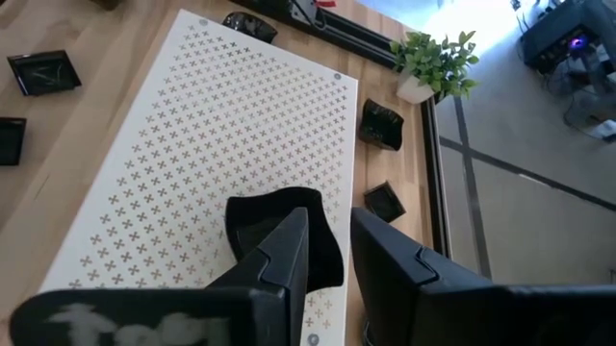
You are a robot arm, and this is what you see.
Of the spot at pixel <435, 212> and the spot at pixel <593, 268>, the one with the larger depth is the spot at pixel <593, 268>.
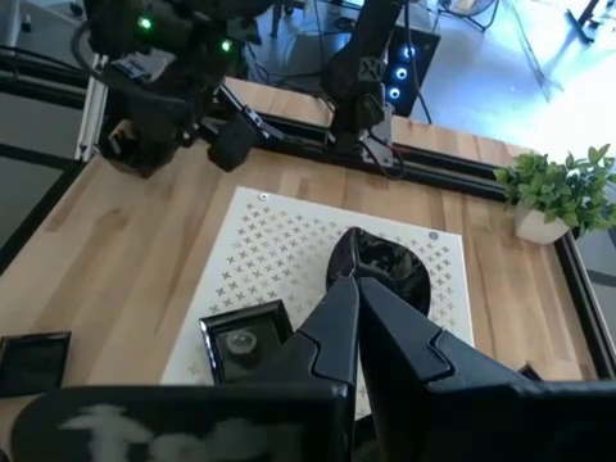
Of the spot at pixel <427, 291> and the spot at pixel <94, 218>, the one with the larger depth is the spot at pixel <94, 218>.
